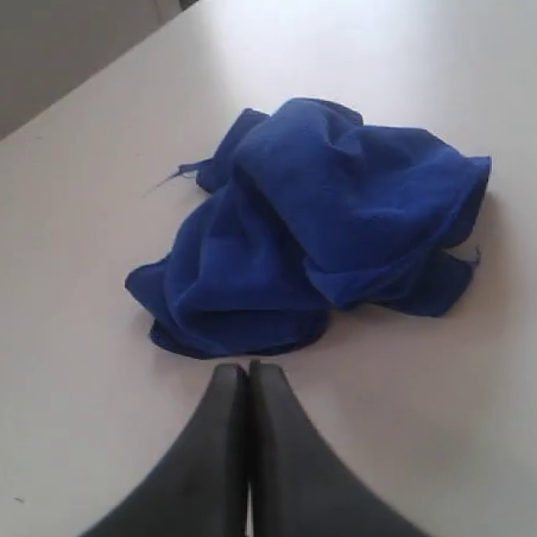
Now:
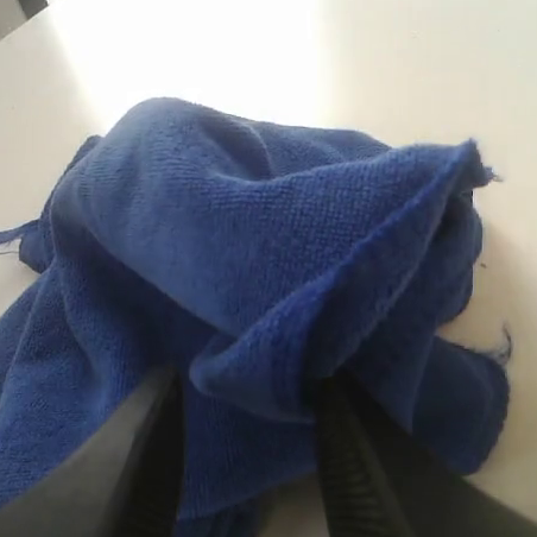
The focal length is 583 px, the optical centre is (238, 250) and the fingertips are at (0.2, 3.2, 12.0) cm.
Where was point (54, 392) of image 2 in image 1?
[231, 252]
